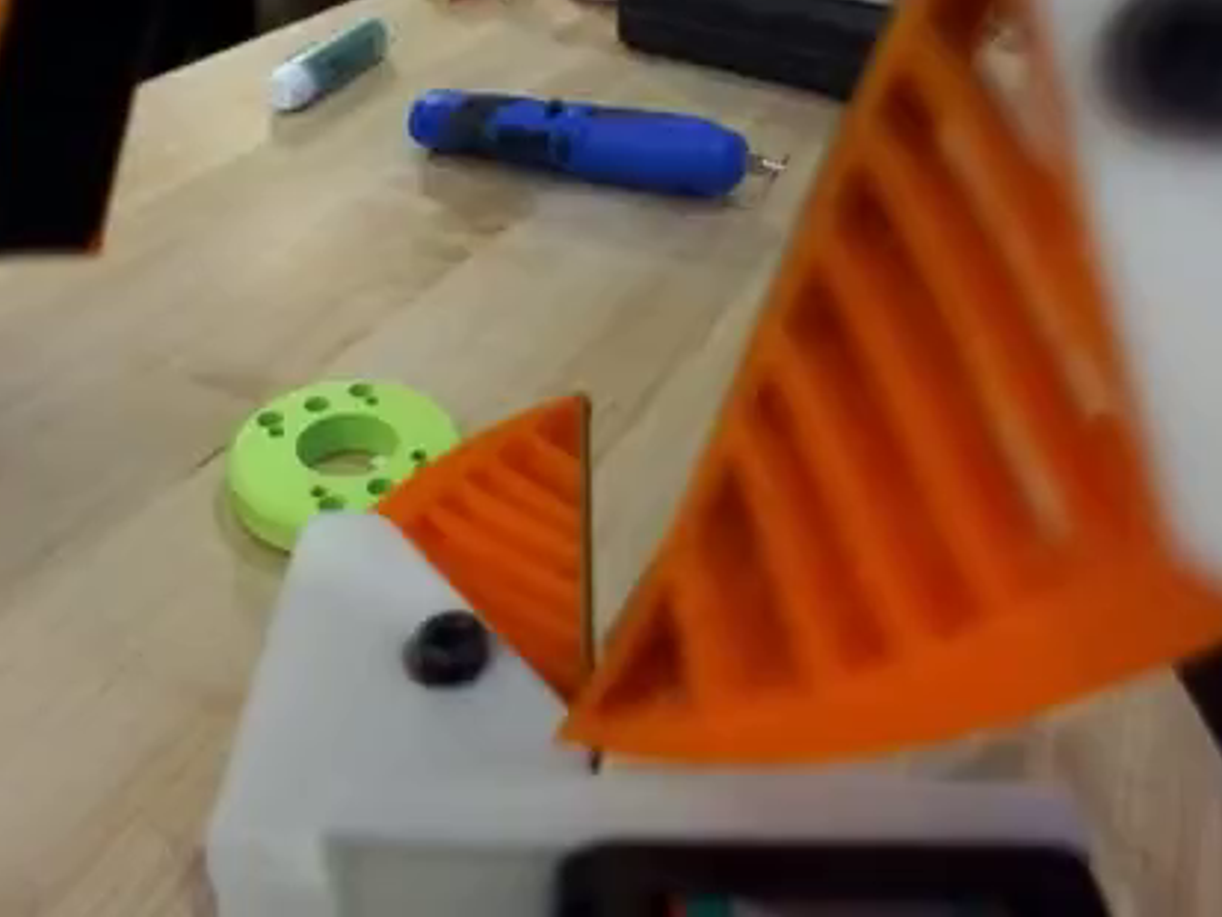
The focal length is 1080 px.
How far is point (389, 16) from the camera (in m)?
0.89
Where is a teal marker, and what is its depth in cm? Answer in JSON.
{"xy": [332, 60], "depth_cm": 73.7}
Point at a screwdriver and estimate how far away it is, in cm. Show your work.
Position in the image: (613, 146)
Edges: (408, 124), (779, 165)
Size in pixels = √((779 − 408)² + (165 − 124)²) = 373 px
Actual size ≈ 23.3 cm
Depth = focal length × actual size ÷ size in pixels = 1080 × 23.3 ÷ 373 = 67.5 cm
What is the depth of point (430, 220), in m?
0.60
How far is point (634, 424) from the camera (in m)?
0.46
